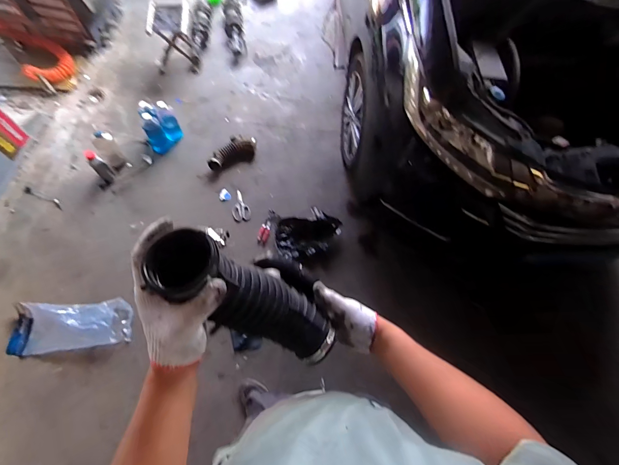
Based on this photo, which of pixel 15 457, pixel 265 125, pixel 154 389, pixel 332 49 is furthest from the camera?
pixel 332 49

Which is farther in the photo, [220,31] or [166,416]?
[220,31]

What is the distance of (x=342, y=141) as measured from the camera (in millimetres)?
1921

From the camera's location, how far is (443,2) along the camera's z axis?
111.3 centimetres

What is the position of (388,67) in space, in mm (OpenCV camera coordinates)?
(314, -653, 1254)

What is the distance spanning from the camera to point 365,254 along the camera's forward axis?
1.748m

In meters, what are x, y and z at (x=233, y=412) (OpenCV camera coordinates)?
(-0.346, 0.817, 1.445)

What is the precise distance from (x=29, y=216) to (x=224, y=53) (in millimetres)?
1555

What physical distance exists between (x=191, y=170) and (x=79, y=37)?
121.1 centimetres

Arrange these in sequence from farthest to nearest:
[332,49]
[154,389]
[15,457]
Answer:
[332,49] → [15,457] → [154,389]

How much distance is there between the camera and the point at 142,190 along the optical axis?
6.094 ft

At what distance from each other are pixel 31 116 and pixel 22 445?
5.667ft

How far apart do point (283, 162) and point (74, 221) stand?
115.9cm

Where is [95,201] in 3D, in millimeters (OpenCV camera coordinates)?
(-1180, -169, 1747)

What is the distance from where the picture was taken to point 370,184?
156.7 centimetres

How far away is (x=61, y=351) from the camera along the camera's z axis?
146.3cm

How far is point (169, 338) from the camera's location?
33.2 cm

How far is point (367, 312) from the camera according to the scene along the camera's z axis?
536mm

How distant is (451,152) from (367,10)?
2.983 ft

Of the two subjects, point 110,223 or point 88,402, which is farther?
point 110,223

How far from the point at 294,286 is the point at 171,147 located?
1738mm

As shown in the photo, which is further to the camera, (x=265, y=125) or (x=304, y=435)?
(x=265, y=125)

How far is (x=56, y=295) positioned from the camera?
5.155 feet
